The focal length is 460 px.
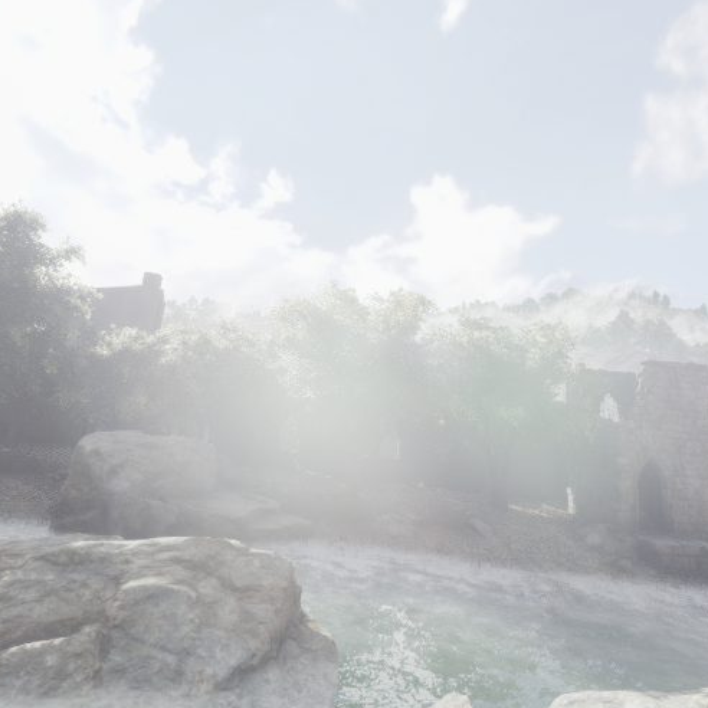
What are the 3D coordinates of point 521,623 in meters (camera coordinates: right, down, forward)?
(5.93, 9.40, 16.66)

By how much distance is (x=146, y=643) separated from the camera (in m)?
9.37

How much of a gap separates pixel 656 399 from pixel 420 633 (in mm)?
20263

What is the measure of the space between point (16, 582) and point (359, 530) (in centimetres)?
1495

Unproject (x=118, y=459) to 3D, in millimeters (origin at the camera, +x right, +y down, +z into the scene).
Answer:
(-8794, 3910, 18277)

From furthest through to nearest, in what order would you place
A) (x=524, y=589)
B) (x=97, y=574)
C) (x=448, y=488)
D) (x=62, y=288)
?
1. (x=448, y=488)
2. (x=62, y=288)
3. (x=524, y=589)
4. (x=97, y=574)

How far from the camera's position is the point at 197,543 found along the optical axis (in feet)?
36.4

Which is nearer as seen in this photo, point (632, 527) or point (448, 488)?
point (632, 527)

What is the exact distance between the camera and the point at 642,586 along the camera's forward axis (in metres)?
20.9

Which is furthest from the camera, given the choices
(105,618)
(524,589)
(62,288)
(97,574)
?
(62,288)

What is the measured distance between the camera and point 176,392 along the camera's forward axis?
23.2m

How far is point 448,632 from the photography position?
1567 centimetres

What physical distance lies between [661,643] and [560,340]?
13.2m

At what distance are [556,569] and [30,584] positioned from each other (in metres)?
20.0

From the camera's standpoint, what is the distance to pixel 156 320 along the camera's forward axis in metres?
42.7

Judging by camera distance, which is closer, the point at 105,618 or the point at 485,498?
the point at 105,618

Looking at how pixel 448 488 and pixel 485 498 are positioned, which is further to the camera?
pixel 448 488

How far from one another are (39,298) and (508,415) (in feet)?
86.4

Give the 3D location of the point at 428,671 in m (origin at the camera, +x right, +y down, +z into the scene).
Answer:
(2.14, 8.89, 13.66)

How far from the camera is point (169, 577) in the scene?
10.3 m

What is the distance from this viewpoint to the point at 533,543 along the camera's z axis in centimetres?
2369

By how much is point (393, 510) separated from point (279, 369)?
527 inches

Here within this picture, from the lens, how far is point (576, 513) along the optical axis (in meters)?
30.0
